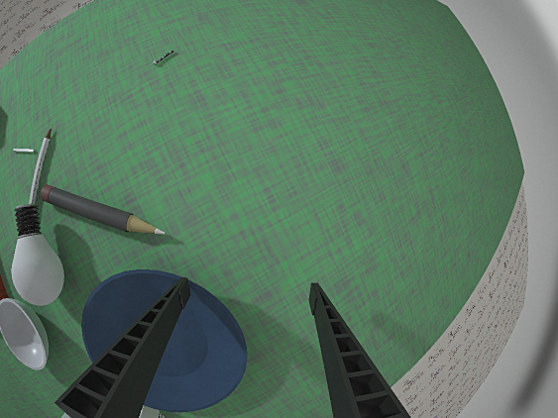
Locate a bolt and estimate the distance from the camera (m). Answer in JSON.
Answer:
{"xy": [163, 57], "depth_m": 0.162}

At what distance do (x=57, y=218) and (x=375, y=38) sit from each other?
447 millimetres

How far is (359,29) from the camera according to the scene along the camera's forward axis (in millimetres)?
238

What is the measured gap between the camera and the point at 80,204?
12.9 cm

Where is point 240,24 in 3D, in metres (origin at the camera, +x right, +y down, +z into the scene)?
(-0.041, -0.207, 0.188)

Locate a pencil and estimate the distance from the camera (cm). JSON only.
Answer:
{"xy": [40, 167], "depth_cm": 12.1}

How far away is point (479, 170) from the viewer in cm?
31.1

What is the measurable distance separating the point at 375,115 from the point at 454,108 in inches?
9.27

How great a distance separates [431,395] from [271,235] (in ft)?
8.537

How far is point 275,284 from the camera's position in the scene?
7.38 inches

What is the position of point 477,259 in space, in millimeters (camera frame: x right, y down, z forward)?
(376, 89, 299)

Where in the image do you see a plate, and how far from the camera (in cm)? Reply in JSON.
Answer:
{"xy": [192, 347], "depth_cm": 16.0}

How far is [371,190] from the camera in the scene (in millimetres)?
221

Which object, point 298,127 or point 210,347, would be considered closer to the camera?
point 210,347

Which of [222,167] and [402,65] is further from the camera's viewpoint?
[402,65]

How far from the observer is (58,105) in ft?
0.428

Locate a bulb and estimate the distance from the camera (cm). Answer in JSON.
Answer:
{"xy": [35, 261], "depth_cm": 9.1}

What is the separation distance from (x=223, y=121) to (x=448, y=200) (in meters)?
0.317

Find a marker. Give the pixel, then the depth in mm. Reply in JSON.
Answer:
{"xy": [96, 211], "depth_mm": 133}

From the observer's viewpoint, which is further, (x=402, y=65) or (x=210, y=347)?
(x=402, y=65)

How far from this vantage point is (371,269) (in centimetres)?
21.8

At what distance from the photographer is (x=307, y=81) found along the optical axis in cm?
20.6
